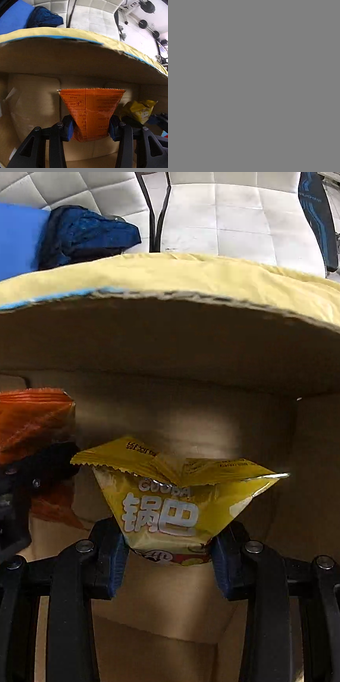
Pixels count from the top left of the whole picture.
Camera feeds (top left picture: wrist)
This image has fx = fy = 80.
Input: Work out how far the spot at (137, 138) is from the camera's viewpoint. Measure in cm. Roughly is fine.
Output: 5 cm
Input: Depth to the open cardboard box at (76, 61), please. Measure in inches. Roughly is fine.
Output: 3 in
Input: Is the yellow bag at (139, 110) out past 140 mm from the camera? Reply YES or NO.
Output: NO
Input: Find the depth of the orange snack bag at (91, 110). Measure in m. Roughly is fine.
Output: 0.08 m
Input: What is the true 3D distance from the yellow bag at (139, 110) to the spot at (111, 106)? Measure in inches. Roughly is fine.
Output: 2 in
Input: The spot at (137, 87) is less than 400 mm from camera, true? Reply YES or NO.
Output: YES
